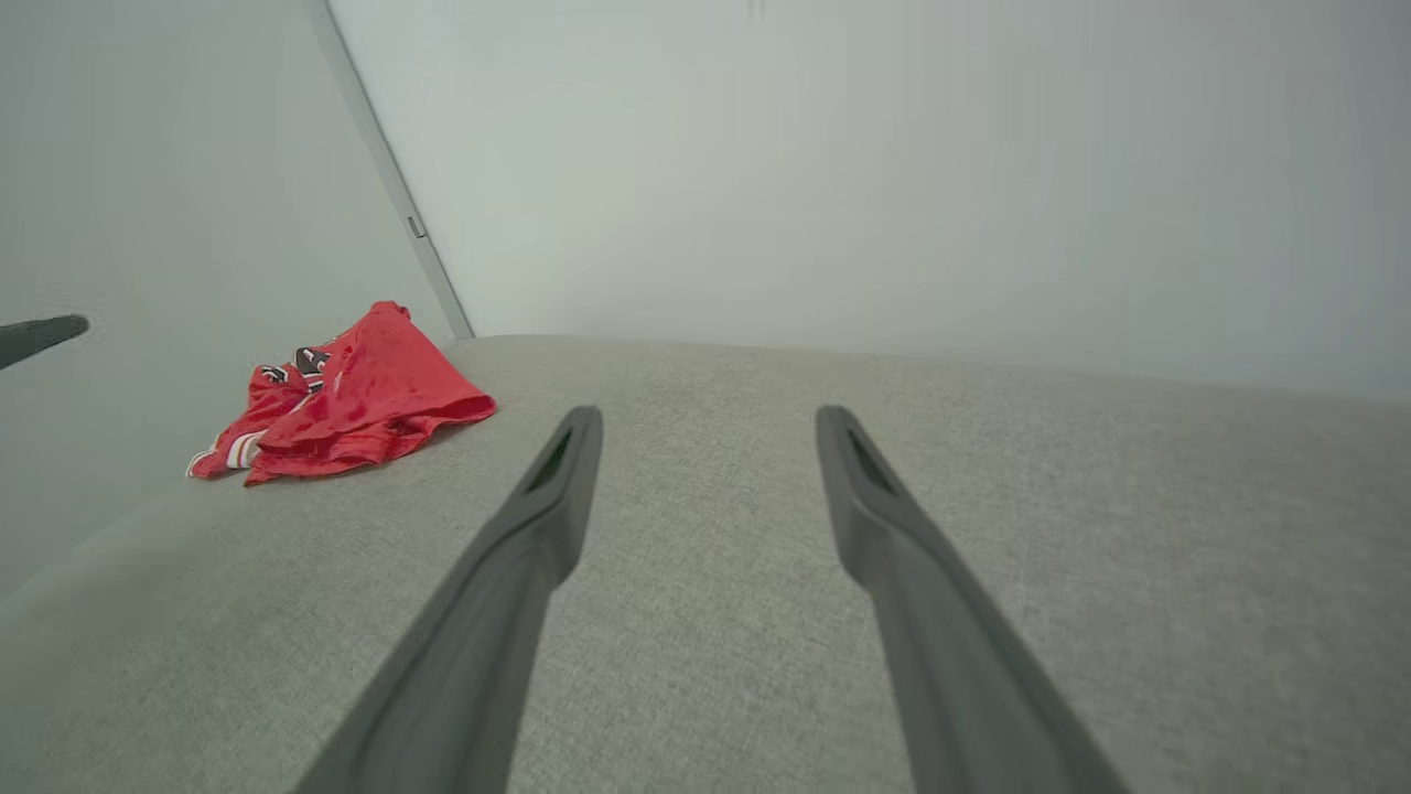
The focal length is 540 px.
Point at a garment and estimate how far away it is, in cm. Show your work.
Position in the image: (364, 401)
Endpoints: (188, 472), (444, 354)
Span in the image = √((444 - 188)² + (472 - 354)²) = 282 px
Physical span ≈ 23.0 cm
Depth = focal length × physical span / span in the image = 540 × 23.0 / 282 = 44.0 cm
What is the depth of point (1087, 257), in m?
0.42
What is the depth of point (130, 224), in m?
0.60
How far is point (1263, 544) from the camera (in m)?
0.18
